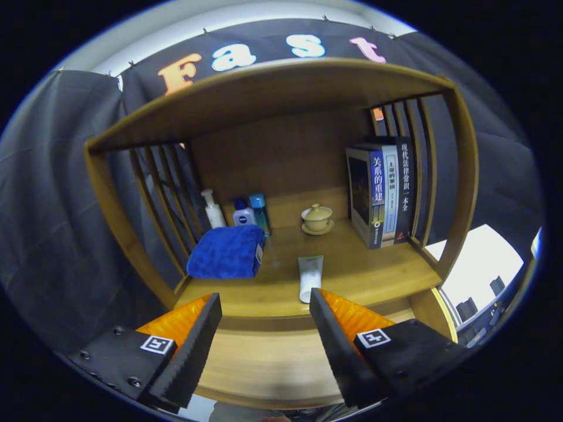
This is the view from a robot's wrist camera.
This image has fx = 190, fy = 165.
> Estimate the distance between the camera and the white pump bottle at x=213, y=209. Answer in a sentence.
It's about 59.2 cm away.
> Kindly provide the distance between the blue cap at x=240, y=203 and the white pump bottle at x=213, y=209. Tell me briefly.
Estimated: 9.3 cm.
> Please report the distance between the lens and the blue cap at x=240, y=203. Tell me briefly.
About 59.9 cm.
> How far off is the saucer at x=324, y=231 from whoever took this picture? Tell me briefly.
Close to 57.5 cm.
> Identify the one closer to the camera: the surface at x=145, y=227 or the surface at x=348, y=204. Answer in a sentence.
The surface at x=348, y=204 is in front.
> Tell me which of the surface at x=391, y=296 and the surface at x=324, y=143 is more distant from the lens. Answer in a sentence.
The surface at x=324, y=143, it's more distant.
